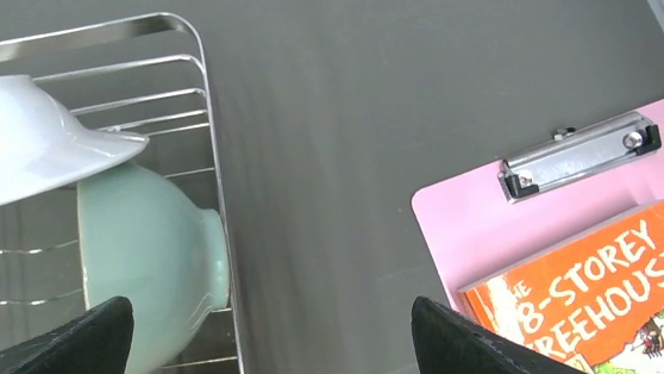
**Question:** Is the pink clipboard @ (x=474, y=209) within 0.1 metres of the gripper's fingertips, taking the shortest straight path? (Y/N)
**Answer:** N.

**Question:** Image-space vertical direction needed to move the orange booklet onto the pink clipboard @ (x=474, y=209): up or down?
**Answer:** Up.

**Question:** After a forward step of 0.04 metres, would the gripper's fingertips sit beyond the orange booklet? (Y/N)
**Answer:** N.

